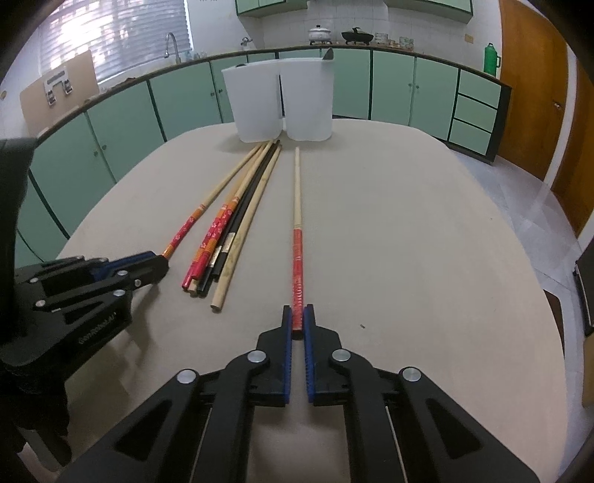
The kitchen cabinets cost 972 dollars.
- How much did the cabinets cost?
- 972 dollars.
- Give the range difference of point x=381, y=66 relative to the striped red chopstick at x=297, y=208. No need to be exact.
- 111cm more distance.
- What distance separates point x=413, y=219 from the camera? No need to be exact.
- About 18cm from the camera.
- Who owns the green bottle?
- Can't tell from the photo.
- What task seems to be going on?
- Robot grippers seem to be picking up chopsticks, perhaps to sort them into the white holder.
- what is distance of point x=193, y=208 to the camera
No need to be exact.
- 21cm from the camera.
- Give an estimate of the distance between the striped red chopstick at x=297, y=208 and point x=413, y=219. No need to be exact.
- ~10cm
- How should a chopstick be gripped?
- Close the jaws gently around it and keep it straight so it doesn't slip or roll.
